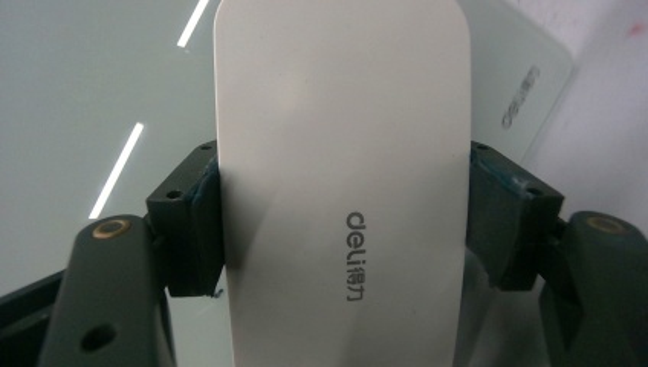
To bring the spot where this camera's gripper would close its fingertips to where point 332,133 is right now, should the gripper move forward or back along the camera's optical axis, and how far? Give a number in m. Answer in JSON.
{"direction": "back", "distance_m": 0.030}

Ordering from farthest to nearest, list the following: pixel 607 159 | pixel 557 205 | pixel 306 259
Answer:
pixel 607 159, pixel 306 259, pixel 557 205

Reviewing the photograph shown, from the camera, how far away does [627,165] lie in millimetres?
99

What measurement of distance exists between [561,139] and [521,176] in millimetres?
66

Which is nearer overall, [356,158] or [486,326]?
[356,158]

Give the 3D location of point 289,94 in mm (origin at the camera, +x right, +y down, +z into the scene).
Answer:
(-8, -21, 77)

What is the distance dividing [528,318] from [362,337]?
57mm

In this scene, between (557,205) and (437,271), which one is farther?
(437,271)

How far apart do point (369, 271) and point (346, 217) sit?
1.5cm

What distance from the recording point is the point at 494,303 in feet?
0.371

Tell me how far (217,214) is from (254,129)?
0.022 meters

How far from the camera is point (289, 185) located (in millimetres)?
79

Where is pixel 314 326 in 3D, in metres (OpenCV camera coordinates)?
(-0.003, 0.036, 0.085)

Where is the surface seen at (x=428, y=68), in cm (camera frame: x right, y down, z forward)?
(2.5, -2.7, 7.8)

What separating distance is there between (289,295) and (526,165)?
0.098 metres

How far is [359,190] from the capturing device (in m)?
0.080

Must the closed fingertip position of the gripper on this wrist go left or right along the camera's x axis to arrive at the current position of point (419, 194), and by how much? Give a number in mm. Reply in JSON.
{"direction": "right", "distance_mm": 19}

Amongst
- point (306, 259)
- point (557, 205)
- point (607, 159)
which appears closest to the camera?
point (557, 205)

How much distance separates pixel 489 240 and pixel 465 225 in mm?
10

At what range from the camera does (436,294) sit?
0.086 meters

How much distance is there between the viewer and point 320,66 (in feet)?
0.252

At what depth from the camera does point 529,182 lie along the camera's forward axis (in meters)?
0.064

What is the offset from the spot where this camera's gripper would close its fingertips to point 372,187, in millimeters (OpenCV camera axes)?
(7, 5, -28)

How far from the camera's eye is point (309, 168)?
0.079m

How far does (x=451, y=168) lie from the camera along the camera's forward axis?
0.265 feet

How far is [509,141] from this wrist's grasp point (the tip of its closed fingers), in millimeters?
64
